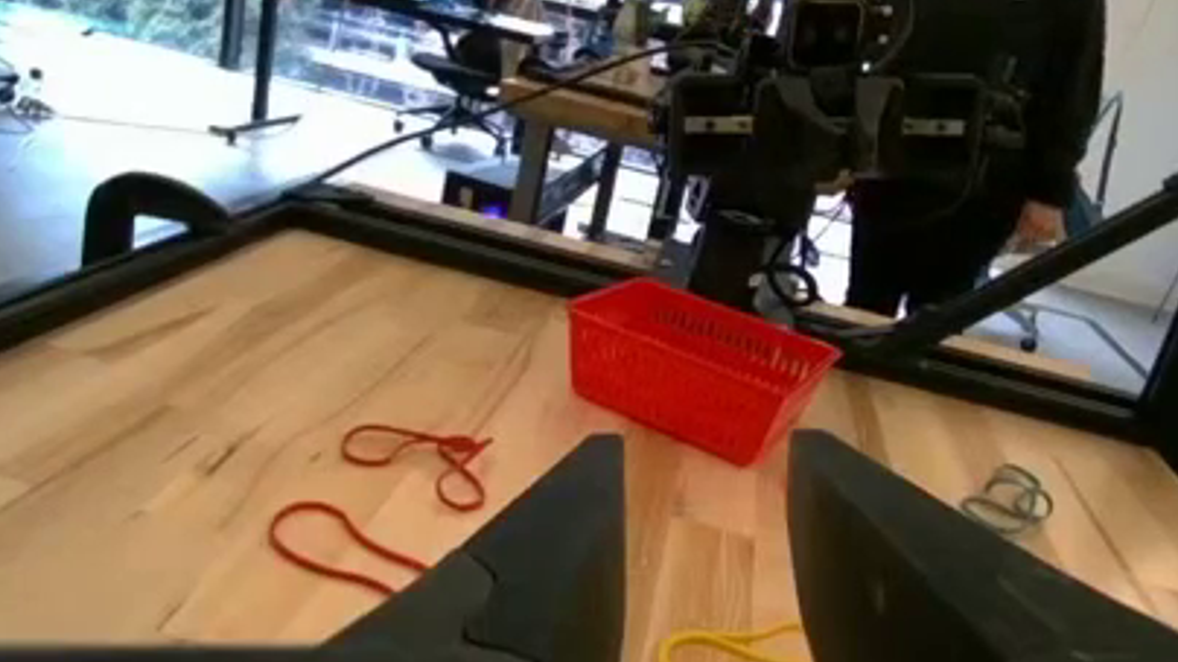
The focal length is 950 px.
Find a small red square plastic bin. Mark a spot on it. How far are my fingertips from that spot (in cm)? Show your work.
Where the fingertips would meet: pixel (717, 476), depth ~ 11.0 cm
Small red square plastic bin: pixel (712, 374), depth ~ 54.6 cm
Ahead = object depth - fingertip depth = 54.6 - 11.0 = 43.6 cm
Right of the fingertips ~ 3.8 cm
Down from the fingertips ~ 1.8 cm
Straight-line distance = sqrt(ahead**2 + right**2 + down**2) = sqrt(43.6**2 + 3.8**2 + 1.8**2) = 43.8 cm
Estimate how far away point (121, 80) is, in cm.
419.0
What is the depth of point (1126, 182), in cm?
376.1
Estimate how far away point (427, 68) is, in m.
3.266
